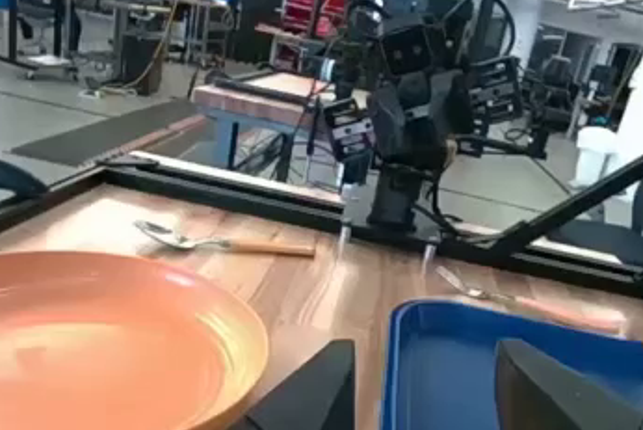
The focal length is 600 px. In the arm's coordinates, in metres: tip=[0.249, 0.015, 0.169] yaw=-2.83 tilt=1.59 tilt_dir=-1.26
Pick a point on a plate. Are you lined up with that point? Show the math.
Plate: pixel (21, 363)
Going straight down, the gripper lands: below the picture
Offset right in the picture ≈ -0.212 m
Offset up in the picture ≈ 0.250 m
Picture right, in the arm's axes = (cos(yaw), sin(yaw)) = (cos(-2.83), sin(-2.83)) = (-0.952, -0.307)
Picture up, in the arm's axes = (-sin(yaw), cos(yaw)) = (0.307, -0.952)
Move = offset right × picture right + offset up × picture up = -0.212 × (-0.952, -0.307) + 0.250 × (0.307, -0.952) = (0.279, -0.173) m
Goal = tip + move = (0.249, 0.015) + (0.279, -0.173) = (0.528, -0.158) m
Distance to move = √(0.279² + (-0.173)²) = 0.328 m
Lined up (within 0.02 m)? 0.328 ≥ 0.02, so no
